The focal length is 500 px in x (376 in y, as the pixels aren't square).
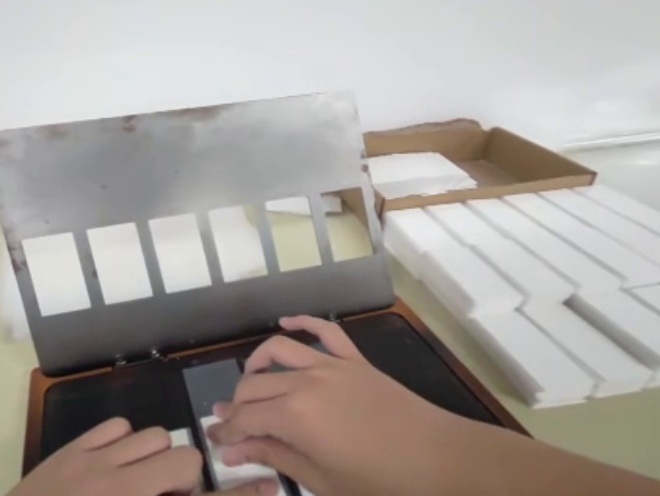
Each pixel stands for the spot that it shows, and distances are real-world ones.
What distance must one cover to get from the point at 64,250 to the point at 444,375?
0.299 metres

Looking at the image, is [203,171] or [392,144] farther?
[392,144]

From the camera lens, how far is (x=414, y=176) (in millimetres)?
635

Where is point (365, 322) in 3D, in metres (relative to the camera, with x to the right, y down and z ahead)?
(0.025, 0.079, 0.458)

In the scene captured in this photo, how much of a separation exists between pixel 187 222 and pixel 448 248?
245mm

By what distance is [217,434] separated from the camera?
34.4 cm

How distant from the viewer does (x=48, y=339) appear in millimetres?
356

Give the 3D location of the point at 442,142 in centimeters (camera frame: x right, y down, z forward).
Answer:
(14.7, -18.4, 67.9)

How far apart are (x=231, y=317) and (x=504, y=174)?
462mm

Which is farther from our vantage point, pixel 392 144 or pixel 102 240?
pixel 392 144

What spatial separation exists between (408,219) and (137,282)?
283 mm

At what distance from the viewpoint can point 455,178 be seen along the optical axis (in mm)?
656

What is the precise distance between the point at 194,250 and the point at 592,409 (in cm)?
30.3

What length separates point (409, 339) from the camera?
0.443 m

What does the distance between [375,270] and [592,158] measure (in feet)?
1.704

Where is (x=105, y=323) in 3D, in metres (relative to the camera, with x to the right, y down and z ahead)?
(-0.165, 0.077, 0.367)

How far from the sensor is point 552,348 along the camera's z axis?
434 mm

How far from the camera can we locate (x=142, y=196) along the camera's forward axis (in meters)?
0.347

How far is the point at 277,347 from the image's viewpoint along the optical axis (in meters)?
0.351

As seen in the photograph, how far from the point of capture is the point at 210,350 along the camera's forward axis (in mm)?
409
